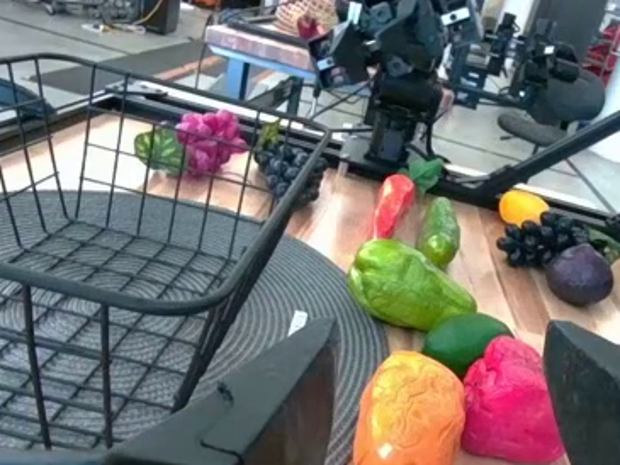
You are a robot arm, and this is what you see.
I want the one farther from the camera, the spot at pixel column 408, row 436 or the spot at pixel column 508, row 316. Reply in plain English.
Comparing the spot at pixel column 408, row 436 with the spot at pixel column 508, row 316, the object at greater depth is the spot at pixel column 508, row 316.
I want the one farther from the camera, the spot at pixel column 209, row 160 or the spot at pixel column 287, row 240. Reply in plain English.
Comparing the spot at pixel column 209, row 160 with the spot at pixel column 287, row 240, the object at greater depth is the spot at pixel column 209, row 160.
I want the one farther from the camera, the spot at pixel column 153, row 143 or the spot at pixel column 21, row 442. Reply in plain English.
Comparing the spot at pixel column 153, row 143 with the spot at pixel column 21, row 442, the object at greater depth is the spot at pixel column 153, row 143.
Taking depth into account, what's the distance between the spot at pixel column 530, row 221 and the spot at pixel column 287, row 240? Reply in plain English.
In the real scene, the spot at pixel column 530, row 221 and the spot at pixel column 287, row 240 are separated by 0.268 meters, point to point.
How far is the spot at pixel column 530, row 221 from where the picture was taken? Reply in plain English.
The camera sees the spot at pixel column 530, row 221 at a depth of 0.574 meters.
How much is the distance from the spot at pixel column 21, row 442 to the spot at pixel column 153, row 143? Reply in plain English.
The straight-line distance between the spot at pixel column 21, row 442 and the spot at pixel column 153, row 143 is 0.354 meters.
So how far is the spot at pixel column 508, row 316 from the spot at pixel column 408, row 436? Reply in plain English.
The spot at pixel column 408, row 436 lies at a distance from the spot at pixel column 508, row 316 of about 0.246 meters.
